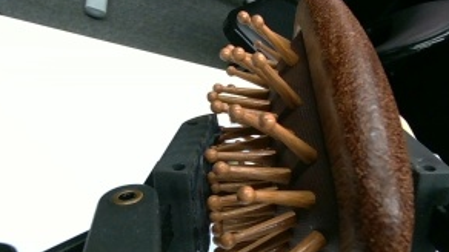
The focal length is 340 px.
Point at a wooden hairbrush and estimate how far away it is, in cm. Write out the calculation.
Position in the image: (309, 202)
Endpoints: (213, 164), (405, 152)
Size in pixels = sqrt((405 - 213)^2 + (164 - 152)^2) = 192 px
Real size ≈ 4.5 cm
Depth = focal length * real size / size in pixels = 340 * 4.5 / 192 = 8.0 cm
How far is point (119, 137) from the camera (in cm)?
27.2
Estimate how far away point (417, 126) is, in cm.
134.3
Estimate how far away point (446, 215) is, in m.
0.078
